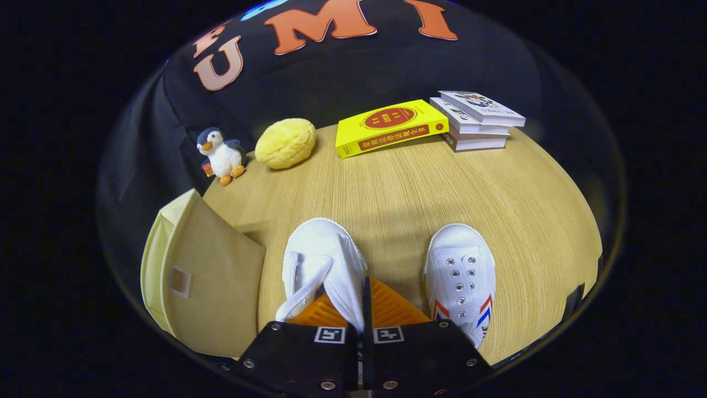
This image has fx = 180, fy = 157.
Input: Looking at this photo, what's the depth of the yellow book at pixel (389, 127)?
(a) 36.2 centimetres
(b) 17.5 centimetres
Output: a
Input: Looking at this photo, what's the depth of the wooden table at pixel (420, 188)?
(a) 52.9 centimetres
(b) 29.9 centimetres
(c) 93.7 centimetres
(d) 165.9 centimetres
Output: b
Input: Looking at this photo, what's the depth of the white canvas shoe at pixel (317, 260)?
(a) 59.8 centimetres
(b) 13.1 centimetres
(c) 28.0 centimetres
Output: b
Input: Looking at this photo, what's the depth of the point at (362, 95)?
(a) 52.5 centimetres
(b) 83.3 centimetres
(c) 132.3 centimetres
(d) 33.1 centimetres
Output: a
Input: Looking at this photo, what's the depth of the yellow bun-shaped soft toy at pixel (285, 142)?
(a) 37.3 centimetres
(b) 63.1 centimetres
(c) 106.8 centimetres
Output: a
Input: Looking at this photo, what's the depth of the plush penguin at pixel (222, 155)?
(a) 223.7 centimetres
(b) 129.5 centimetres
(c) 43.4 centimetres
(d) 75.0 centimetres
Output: c
